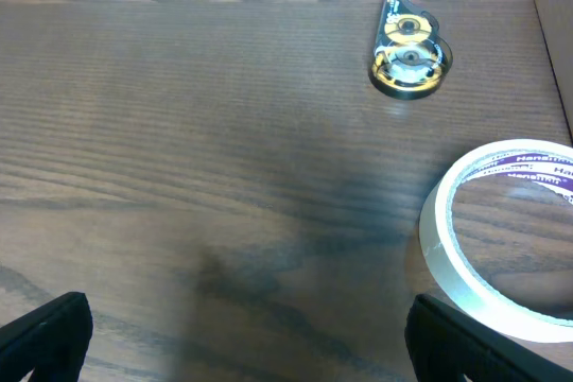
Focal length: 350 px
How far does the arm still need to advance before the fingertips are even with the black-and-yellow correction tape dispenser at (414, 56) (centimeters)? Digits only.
15.7

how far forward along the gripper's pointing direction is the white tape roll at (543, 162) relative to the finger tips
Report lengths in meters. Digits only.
0.086

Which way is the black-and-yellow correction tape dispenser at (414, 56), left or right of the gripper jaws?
right

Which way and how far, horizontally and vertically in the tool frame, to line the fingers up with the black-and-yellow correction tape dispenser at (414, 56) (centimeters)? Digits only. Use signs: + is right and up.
10.4, 5.4

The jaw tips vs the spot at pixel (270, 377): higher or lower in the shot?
higher

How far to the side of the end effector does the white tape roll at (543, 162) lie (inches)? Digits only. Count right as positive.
5.8

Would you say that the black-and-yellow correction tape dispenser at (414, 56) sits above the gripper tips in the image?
yes

